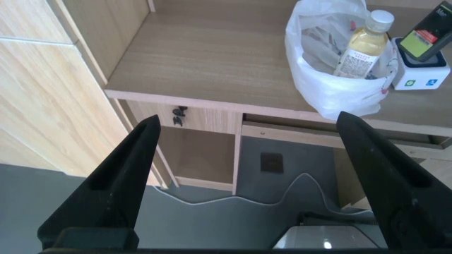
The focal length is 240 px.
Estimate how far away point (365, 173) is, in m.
0.104
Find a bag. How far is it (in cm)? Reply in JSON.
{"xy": [323, 20], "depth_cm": 60.8}
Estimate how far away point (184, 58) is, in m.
0.577
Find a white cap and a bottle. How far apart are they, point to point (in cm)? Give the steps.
White cap: pixel (380, 18), depth ≈ 38.2 cm
Bottle: pixel (366, 46), depth ≈ 41.0 cm
Difference in the image plane ≈ 3.7 cm
Depth difference = 41.0 - 38.2 = 2.8 cm
Total distance = sqrt(difference in the image plane^2 + depth difference^2) = sqrt(3.7^2 + 2.8^2) = 4.6 cm
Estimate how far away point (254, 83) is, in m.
0.532
